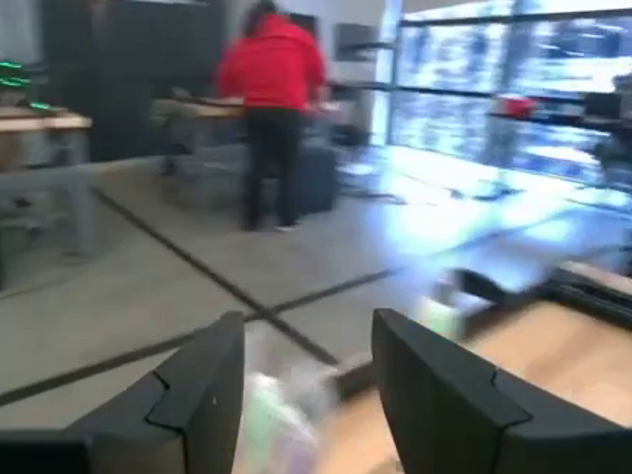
How much more depth does the spot at pixel <201, 27> have than the spot at pixel <41, 344>? Measure in m. 2.81 m
So how far away from us is the spot at pixel <254, 329> in this picture? Measure in m. 2.24 m
How long would a straight line from the spot at pixel <519, 144> to the spot at pixel <129, 118> be? Measure in m. 3.89 m
How far from the spot at pixel <201, 27> is the spot at pixel <442, 63>? Measure in m. 2.58 m
What's the range from the camera to the spot at pixel <361, 166>? Measure in m. 4.99 m
Give the depth of the spot at pixel <129, 118> relative to the camera. Measure in m. 4.81 m
what is distance of the spot at pixel <519, 144> to the camera
Measure in m. 4.68 m
Between the spot at pixel <254, 329> and the spot at pixel <41, 344>, what's the distance? Measure in m. 0.99 m
